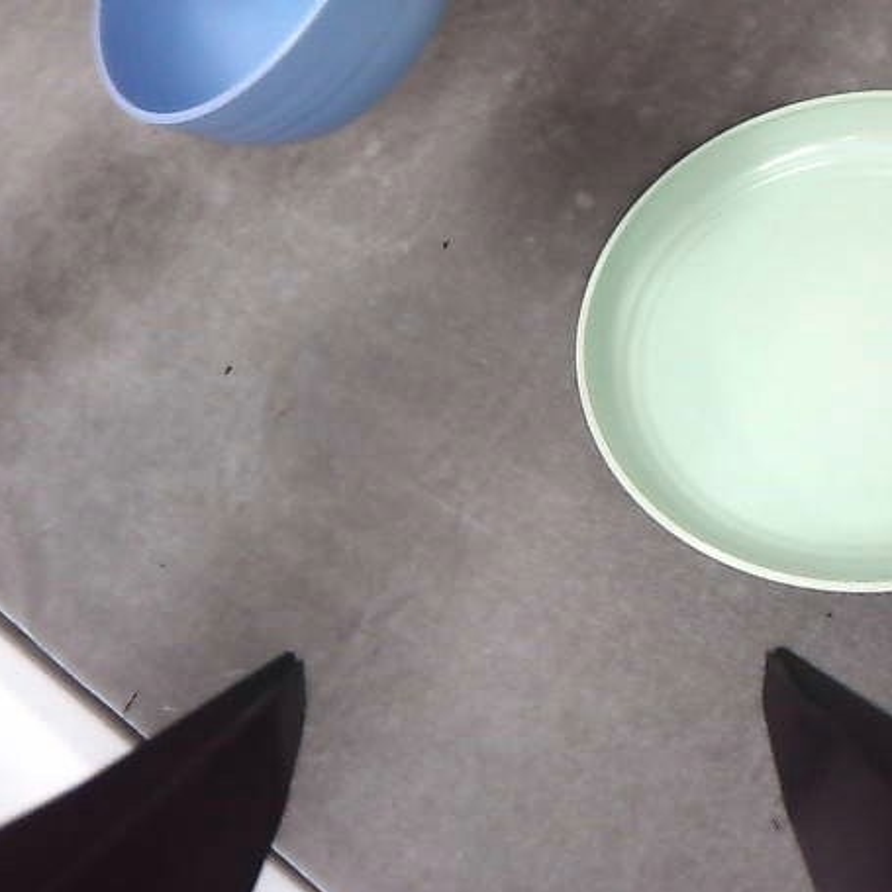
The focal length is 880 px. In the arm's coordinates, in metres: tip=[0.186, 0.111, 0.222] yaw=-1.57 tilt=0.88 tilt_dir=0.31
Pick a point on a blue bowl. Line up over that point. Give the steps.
Blue bowl: at (218, 44)
Where the gripper would land: (736, 810)
Offset right in the image ≈ -0.158 m
Offset up in the image ≈ 0.271 m
Image right, in the arm's axes = (cos(yaw), sin(yaw)) = (cos(-1.57), sin(-1.57)) = (0.001, -1.000)
Image up, in the arm's axes = (-sin(yaw), cos(yaw)) = (1.000, 0.001)
Move = offset right × image right + offset up × image up = -0.158 × (0.001, -1.000) + 0.271 × (1.000, 0.001) = (0.271, 0.158) m
Goal = tip + move = (0.186, 0.111) + (0.271, 0.158) = (0.457, 0.269) m
Length of the move = √(0.271² + 0.158²) = 0.314 m
Lined up before the move (within 0.02 m)? 0.314 ≥ 0.02, so no
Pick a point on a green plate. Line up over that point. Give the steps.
Green plate: at (863, 322)
Where the gripper would land: (736, 810)
Offset right in the image ≈ 0.065 m
Offset up in the image ≈ 0.174 m
Image right, in the arm's axes = (cos(yaw), sin(yaw)) = (cos(-1.57), sin(-1.57)) = (0.001, -1.000)
Image up, in the arm's axes = (-sin(yaw), cos(yaw)) = (1.000, 0.001)
Move = offset right × image right + offset up × image up = 0.065 × (0.001, -1.000) + 0.174 × (1.000, 0.001) = (0.174, -0.065) m
Goal = tip + move = (0.186, 0.111) + (0.174, -0.065) = (0.360, 0.046) m
Length of the move = √(0.174² + (-0.065)²) = 0.186 m
Lined up before the move (within 0.02 m)? 0.186 ≥ 0.02, so no
